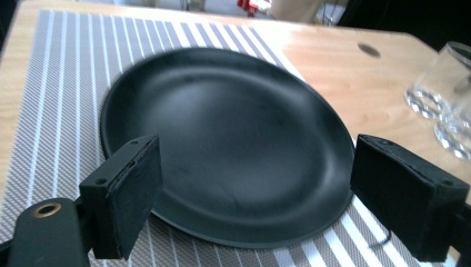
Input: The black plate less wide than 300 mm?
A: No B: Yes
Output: B
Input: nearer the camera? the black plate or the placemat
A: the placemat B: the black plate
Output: B
